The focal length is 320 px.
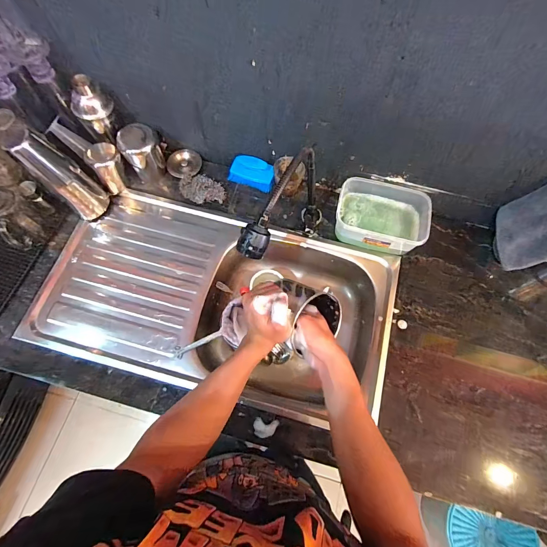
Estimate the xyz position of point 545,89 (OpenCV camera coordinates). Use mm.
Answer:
(410, -277, 475)

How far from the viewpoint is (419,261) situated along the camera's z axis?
0.734m

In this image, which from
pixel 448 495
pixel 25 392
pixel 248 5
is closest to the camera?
pixel 248 5

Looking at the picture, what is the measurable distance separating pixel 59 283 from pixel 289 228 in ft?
1.735

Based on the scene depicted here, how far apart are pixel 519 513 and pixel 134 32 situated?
3.649 ft

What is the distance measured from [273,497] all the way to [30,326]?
0.604 m

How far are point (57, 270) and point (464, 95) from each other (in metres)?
0.865

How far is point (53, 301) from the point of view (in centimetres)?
68.4

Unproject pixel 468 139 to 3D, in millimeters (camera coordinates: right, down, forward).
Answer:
(365, -252, 591)

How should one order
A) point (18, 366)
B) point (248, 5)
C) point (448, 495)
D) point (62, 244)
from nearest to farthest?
point (248, 5) → point (448, 495) → point (18, 366) → point (62, 244)

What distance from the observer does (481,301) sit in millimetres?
700

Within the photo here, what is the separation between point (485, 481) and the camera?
1.858ft

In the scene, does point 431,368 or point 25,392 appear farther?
point 25,392

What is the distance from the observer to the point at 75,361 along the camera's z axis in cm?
62.3

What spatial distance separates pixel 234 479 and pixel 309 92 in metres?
0.634

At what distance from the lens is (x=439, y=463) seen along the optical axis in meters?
0.582

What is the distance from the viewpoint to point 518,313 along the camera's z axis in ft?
2.235

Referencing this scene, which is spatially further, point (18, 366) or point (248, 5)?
point (18, 366)

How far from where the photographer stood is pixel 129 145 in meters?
0.730

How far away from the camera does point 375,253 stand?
2.444 ft

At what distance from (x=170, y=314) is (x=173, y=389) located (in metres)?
0.154

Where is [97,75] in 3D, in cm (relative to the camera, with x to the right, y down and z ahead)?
(-37.0, -41.7, 67.7)

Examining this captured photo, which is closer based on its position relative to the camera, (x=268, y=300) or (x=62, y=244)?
(x=268, y=300)
